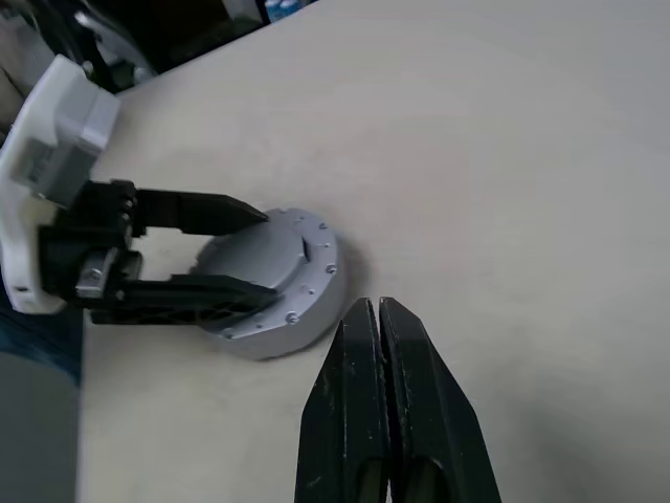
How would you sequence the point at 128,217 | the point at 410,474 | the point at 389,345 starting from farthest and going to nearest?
1. the point at 128,217
2. the point at 389,345
3. the point at 410,474

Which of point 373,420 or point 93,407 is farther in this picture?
point 93,407

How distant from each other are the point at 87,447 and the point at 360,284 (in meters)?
0.17

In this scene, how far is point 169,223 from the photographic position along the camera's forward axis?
23.4cm

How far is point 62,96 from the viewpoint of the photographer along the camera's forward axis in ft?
0.48

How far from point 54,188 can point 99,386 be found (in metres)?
0.13

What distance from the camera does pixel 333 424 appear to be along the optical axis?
63 millimetres

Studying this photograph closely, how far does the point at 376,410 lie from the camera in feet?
0.21

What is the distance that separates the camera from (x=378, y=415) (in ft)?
0.21

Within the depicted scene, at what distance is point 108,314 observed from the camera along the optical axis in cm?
18.4

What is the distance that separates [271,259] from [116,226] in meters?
0.07

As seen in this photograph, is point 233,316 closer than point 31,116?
No

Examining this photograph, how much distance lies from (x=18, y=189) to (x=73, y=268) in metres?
0.04

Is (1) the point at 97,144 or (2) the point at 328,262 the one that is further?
(2) the point at 328,262

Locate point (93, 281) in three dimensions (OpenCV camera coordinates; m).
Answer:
(-0.098, 0.014, 0.169)

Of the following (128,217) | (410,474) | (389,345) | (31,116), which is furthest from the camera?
(128,217)

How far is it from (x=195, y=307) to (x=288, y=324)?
0.04 metres

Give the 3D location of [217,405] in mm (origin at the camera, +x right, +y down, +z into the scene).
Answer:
(-59, 81, 210)

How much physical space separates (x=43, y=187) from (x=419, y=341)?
0.504ft

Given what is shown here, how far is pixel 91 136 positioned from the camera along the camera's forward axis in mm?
150

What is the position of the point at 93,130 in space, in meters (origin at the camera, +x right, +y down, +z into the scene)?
(-0.088, -0.043, 0.150)

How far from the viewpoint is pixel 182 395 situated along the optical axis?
21.9 centimetres

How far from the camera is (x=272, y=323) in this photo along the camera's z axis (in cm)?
19.7
